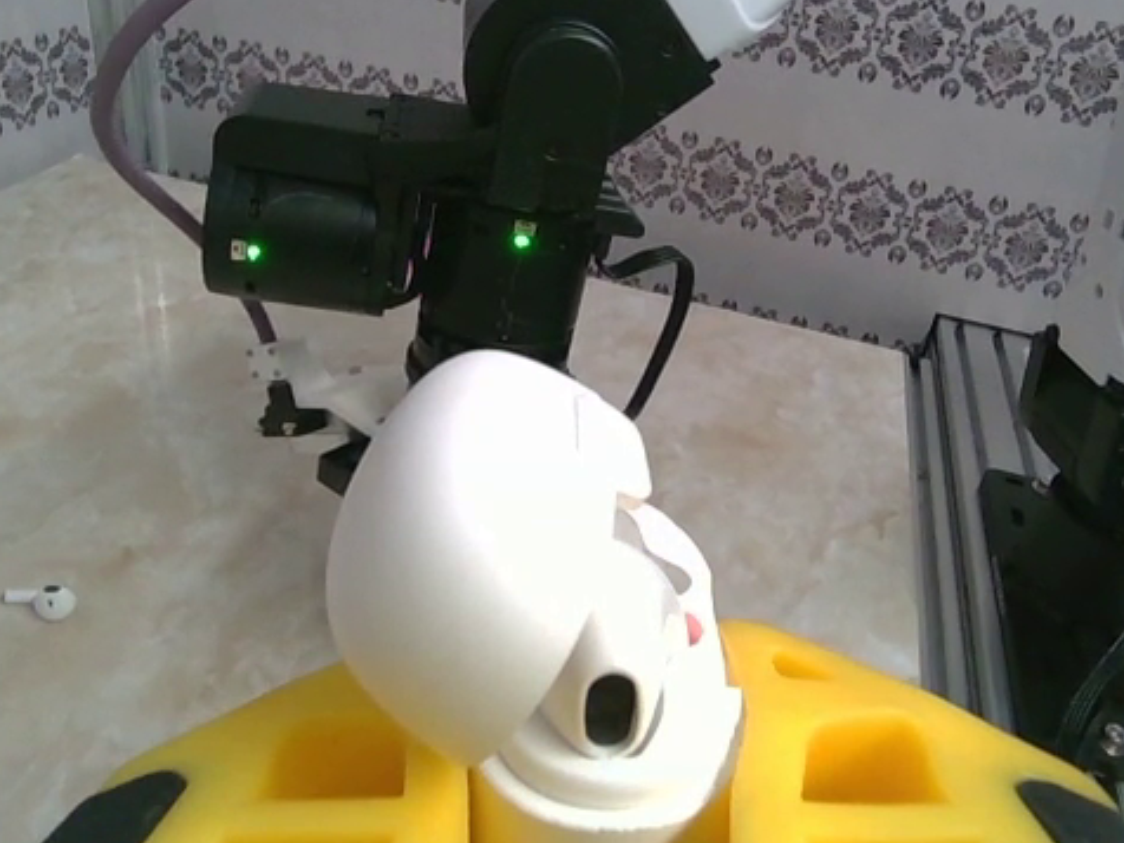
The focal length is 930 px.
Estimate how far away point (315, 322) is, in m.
0.614
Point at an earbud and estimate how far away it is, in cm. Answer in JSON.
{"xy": [53, 603], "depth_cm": 38.0}
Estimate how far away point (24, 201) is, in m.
0.712
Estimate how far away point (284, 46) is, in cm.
78.8
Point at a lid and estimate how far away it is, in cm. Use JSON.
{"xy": [478, 508], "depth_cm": 6.1}
